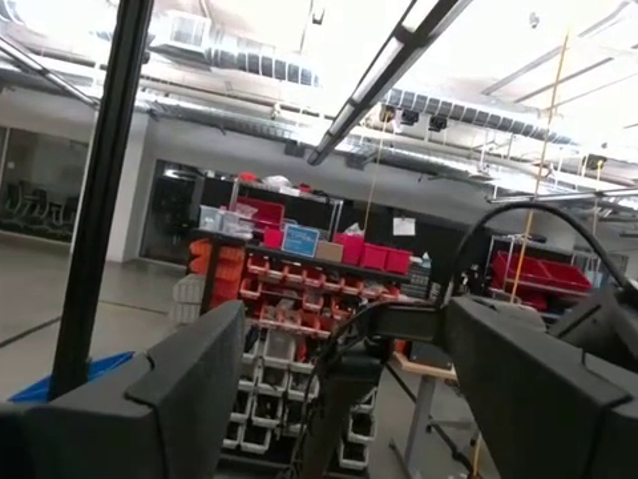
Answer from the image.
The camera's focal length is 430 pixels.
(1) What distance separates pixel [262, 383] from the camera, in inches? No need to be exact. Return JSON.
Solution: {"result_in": 92}
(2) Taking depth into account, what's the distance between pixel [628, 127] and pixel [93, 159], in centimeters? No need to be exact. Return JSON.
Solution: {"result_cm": 517}
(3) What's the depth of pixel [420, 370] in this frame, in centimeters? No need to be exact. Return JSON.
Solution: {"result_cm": 236}
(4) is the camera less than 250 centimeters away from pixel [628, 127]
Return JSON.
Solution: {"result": false}
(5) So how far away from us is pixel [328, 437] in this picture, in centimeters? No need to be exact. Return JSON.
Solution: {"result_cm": 62}
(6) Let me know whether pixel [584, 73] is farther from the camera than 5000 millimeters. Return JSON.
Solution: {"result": false}
